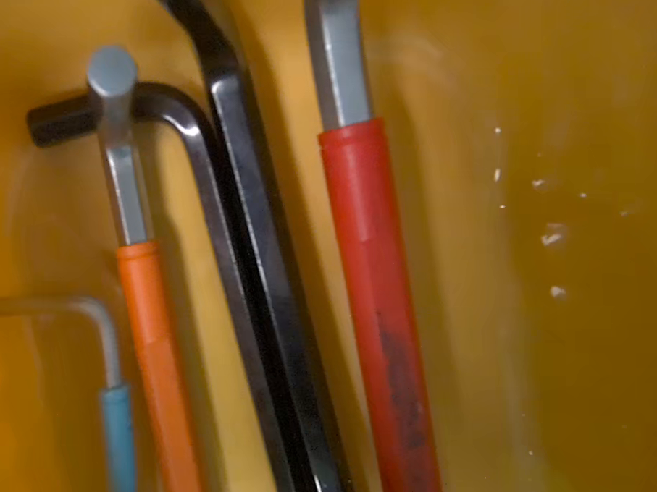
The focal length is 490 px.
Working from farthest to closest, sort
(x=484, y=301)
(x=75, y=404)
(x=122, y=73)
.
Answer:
(x=484, y=301), (x=75, y=404), (x=122, y=73)

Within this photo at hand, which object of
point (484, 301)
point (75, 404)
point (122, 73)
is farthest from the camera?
point (484, 301)

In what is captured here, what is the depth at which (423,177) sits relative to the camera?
5.40 inches

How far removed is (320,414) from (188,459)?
1.38 inches

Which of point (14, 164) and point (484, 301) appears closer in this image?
point (14, 164)

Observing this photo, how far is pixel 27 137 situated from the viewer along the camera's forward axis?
0.101 metres

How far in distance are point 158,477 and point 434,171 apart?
10.4 centimetres

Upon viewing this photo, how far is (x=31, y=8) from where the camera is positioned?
0.075 meters

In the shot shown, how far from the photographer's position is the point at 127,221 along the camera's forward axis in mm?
109

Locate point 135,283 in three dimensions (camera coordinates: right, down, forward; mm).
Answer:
(-46, 8, 110)

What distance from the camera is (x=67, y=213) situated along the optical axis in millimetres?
108

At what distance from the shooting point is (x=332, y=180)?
0.105m

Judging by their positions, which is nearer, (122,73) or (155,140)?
(122,73)

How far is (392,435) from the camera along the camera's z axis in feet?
0.374

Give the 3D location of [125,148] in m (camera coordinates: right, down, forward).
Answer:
(-0.047, -0.021, 0.107)

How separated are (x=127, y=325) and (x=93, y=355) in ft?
0.037

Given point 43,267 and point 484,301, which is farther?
point 484,301

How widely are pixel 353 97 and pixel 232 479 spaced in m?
0.097

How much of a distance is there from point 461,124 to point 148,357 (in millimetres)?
94

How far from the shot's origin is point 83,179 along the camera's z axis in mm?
110

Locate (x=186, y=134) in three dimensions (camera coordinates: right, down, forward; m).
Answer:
(-0.034, -0.024, 0.112)

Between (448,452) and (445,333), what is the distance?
0.033 m

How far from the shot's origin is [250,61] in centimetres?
11.8
